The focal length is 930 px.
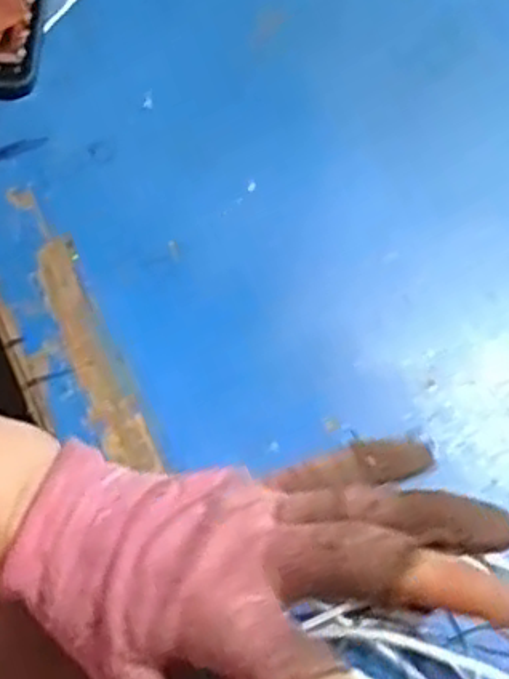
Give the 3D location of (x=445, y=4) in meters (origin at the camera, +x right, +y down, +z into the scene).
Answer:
(0.110, -0.192, 0.527)

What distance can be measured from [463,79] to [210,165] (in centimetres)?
14.6

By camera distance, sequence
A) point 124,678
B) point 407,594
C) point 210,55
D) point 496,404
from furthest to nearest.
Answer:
1. point 210,55
2. point 496,404
3. point 124,678
4. point 407,594

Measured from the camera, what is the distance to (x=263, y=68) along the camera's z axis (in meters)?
0.504

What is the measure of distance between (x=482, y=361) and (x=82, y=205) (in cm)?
20.6

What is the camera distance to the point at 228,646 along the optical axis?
12.26 inches

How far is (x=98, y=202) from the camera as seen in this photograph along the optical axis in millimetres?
471

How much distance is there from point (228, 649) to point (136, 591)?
3.7cm

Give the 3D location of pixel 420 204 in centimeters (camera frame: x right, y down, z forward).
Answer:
(8.4, -7.0, 48.5)

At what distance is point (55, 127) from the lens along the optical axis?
48.1cm

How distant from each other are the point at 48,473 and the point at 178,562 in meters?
0.064

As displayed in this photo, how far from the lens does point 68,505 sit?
1.152 ft

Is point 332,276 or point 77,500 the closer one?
point 77,500

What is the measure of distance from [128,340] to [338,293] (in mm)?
104

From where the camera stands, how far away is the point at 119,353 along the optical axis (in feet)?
1.453

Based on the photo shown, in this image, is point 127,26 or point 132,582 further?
point 127,26

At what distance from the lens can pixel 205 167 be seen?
485 mm

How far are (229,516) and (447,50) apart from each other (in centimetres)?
30.3

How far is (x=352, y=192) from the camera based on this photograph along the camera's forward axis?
48.3 centimetres

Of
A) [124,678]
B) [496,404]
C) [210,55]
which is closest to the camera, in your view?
[124,678]

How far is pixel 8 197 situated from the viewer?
46.9 cm

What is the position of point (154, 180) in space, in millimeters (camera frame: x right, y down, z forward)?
(-52, -83, 479)

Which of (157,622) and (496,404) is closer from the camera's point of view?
(157,622)
